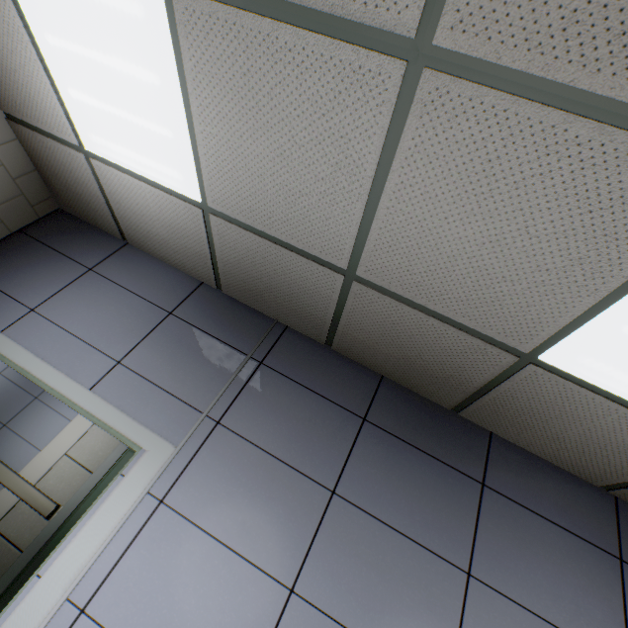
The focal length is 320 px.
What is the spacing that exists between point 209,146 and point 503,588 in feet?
9.12

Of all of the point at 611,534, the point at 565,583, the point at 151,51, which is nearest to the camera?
the point at 151,51

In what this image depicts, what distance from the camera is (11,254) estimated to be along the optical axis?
101 inches

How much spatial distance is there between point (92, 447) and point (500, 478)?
525 cm

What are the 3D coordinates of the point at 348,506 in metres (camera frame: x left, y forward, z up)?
(-0.20, 1.81, -1.10)

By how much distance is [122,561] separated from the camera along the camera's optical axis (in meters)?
1.55

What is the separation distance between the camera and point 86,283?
2.48m

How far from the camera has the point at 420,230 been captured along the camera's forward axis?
1.39 meters

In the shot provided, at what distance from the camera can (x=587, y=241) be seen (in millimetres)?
1113

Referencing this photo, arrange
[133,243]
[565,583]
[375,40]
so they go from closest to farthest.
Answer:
[375,40]
[565,583]
[133,243]

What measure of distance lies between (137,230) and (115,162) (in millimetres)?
591

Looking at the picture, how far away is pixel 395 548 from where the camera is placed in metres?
1.72

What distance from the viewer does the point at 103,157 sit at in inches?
83.5

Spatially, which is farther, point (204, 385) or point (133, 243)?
point (133, 243)

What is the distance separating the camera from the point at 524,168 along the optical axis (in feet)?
3.45

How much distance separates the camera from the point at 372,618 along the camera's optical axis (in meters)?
1.54

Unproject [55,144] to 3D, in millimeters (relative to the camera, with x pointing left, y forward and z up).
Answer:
(1836, 2254, 1201)

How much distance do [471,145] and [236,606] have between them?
221 centimetres

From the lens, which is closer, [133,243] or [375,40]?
[375,40]

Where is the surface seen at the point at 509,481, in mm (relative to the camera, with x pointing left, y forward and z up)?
(-1239, 2001, -1059)

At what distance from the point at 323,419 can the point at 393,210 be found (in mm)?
1378

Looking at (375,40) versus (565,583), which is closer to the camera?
(375,40)

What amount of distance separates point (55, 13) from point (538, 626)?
3.82m
